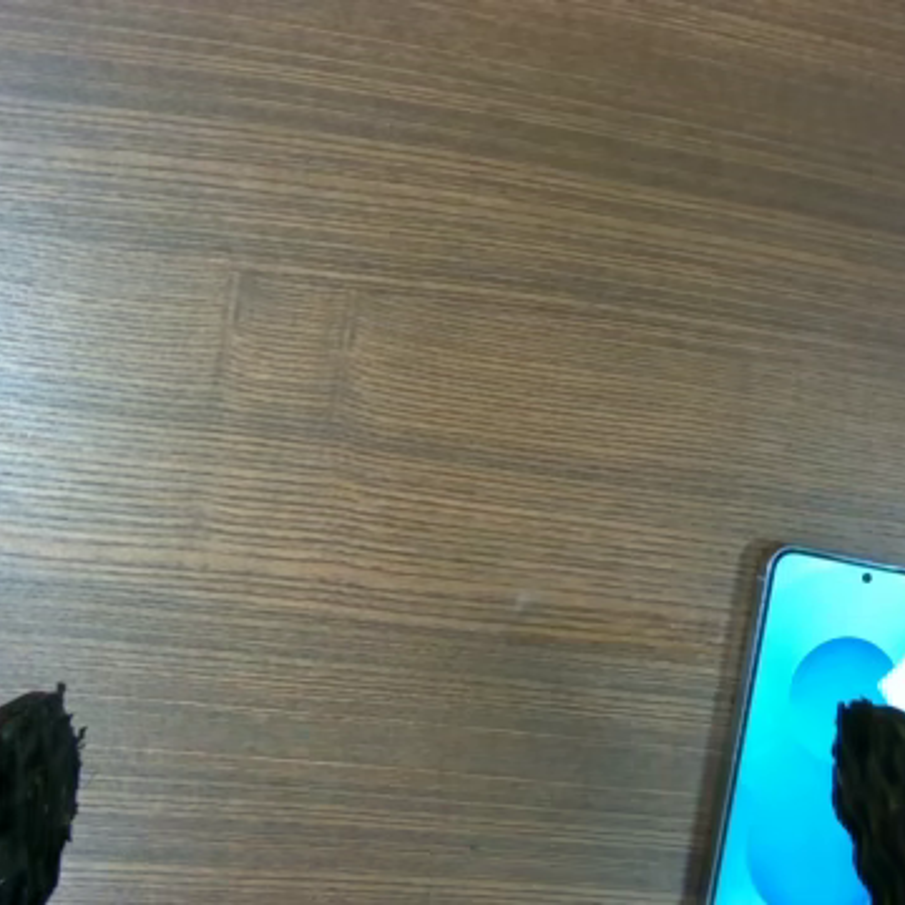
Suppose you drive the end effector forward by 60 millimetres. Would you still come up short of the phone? yes
